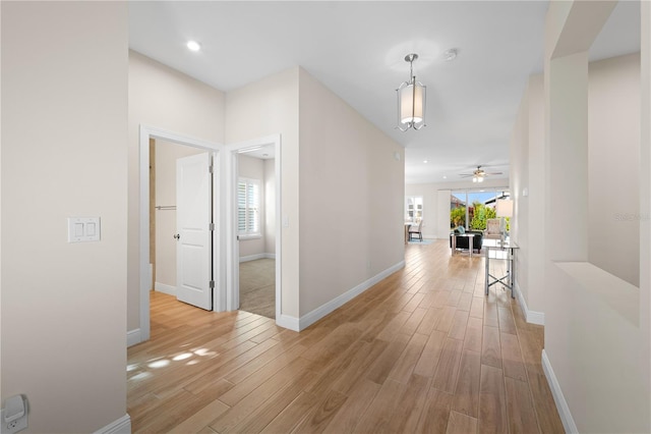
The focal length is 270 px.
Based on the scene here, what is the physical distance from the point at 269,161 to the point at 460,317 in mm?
6320

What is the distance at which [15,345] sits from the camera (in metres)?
1.17

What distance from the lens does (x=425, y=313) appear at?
3.38m

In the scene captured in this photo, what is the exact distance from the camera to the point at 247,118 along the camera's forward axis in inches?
128

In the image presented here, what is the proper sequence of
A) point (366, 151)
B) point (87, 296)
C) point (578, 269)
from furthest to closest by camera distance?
point (366, 151), point (578, 269), point (87, 296)

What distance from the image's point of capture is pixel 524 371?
2.12 metres

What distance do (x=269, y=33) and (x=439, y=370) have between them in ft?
10.3

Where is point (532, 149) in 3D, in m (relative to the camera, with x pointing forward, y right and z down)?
(3.03, 2.32, -0.76)

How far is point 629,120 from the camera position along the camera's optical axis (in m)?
2.55

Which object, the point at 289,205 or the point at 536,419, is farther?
the point at 289,205

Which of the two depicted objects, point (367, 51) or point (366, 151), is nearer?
point (367, 51)

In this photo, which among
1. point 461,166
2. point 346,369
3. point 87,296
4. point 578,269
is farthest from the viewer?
point 461,166

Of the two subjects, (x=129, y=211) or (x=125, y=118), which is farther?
(x=129, y=211)

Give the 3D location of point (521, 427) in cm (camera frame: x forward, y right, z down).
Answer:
(157, 114, 122)

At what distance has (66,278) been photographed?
133 cm

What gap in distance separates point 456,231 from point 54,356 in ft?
30.8

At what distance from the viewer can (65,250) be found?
133cm

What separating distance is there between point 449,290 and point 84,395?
14.4ft

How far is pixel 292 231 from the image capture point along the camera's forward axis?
9.61 ft

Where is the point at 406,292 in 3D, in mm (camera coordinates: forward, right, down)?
(4234, 1266, 1186)

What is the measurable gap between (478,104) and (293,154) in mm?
2886

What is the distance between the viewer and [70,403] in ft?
4.36

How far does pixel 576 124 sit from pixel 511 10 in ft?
3.36
